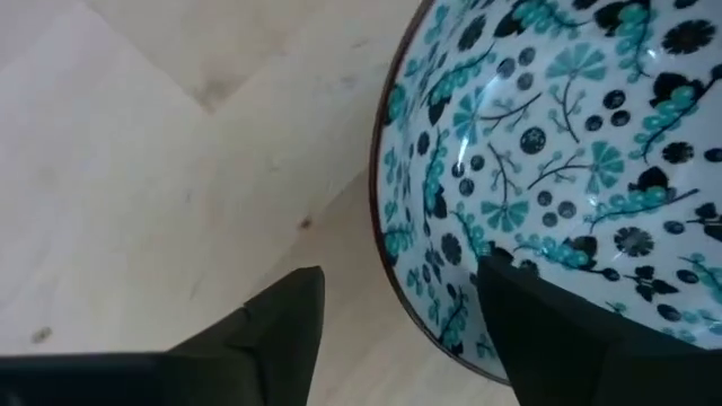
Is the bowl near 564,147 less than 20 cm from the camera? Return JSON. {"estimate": true}
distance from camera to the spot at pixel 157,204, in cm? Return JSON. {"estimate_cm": 11.5}
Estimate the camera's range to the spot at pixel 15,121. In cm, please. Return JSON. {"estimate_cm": 10.4}
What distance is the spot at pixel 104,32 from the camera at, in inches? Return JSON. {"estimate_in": 4.2}
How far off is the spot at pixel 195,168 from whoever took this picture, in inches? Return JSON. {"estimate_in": 4.6}
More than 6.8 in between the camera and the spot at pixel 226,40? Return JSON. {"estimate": false}
